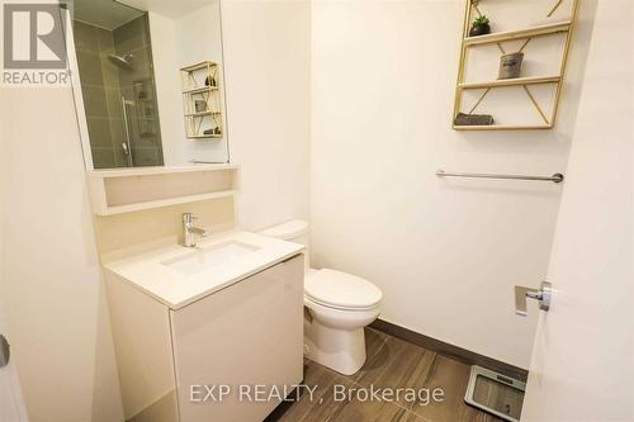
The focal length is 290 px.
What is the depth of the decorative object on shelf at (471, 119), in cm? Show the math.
Opposite edges: (454, 119), (494, 119)
Actual size ≈ 19.4 cm
Apparent size = 494 − 454 = 40 px
Distance from the camera = focal length × actual size ÷ apparent size = 290 × 19.4 ÷ 40 = 140.7 cm
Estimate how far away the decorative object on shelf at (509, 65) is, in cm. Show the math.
Opposite edges: (510, 52), (510, 78)
Actual size ≈ 11.3 cm
Apparent size = 78 − 52 = 26 px
Distance from the camera = focal length × actual size ÷ apparent size = 290 × 11.3 ÷ 26 = 126.0 cm
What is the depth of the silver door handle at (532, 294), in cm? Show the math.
Opposite edges: (514, 297), (552, 297)
Actual size ≈ 9.2 cm
Apparent size = 552 − 514 = 38 px
Distance from the camera = focal length × actual size ÷ apparent size = 290 × 9.2 ÷ 38 = 70.2 cm
